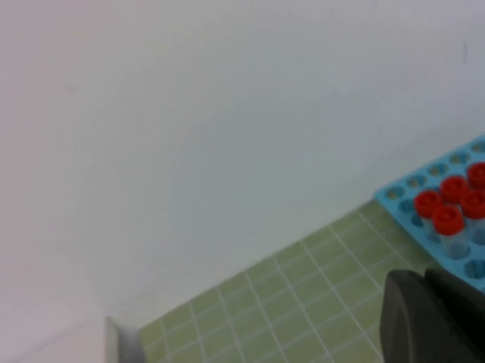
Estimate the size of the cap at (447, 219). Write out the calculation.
Real size ~ 3.3 cm
Opposite edges: (441, 207), (454, 234)
Size in the image = sqrt((454 - 441)**2 + (234 - 207)**2) = 30 px
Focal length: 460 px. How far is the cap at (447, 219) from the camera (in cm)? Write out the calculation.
Depth = focal length * real size / size in the image = 460 * 3.3 / 30 = 50.6 cm
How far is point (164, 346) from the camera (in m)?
0.69
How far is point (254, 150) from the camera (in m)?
0.65
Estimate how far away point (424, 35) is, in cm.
64.2
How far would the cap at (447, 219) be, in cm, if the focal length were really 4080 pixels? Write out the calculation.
Depth = focal length * real size / size in the image = 4080 * 3.3 / 30 = 448.8 cm
